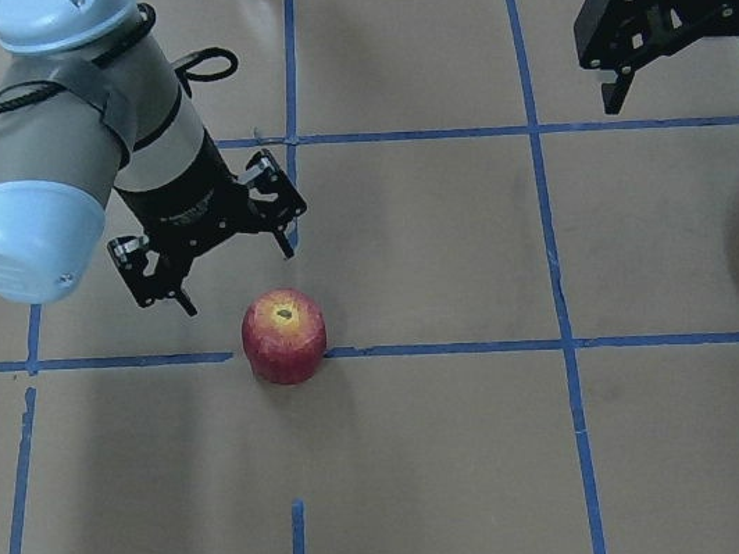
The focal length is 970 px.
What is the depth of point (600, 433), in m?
0.837
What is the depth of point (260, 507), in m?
0.828
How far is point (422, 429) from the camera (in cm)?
84.7
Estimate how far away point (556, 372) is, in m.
0.863
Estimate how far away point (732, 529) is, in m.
0.798
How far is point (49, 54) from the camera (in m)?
0.520
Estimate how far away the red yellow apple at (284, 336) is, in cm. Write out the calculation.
Edge pixels: (242, 336), (327, 336)
Real span ~ 7.3 cm
Apparent span = 327 - 242 = 85 px
Distance from the camera = focal length * real span / apparent span = 970 * 7.3 / 85 = 83.3 cm
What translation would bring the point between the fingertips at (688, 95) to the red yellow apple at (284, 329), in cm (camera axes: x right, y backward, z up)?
-23.3, -26.4, -12.6
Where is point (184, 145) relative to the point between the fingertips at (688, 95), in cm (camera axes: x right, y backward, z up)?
-29.9, -5.4, -1.7
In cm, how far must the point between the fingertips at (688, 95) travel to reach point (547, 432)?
34.8
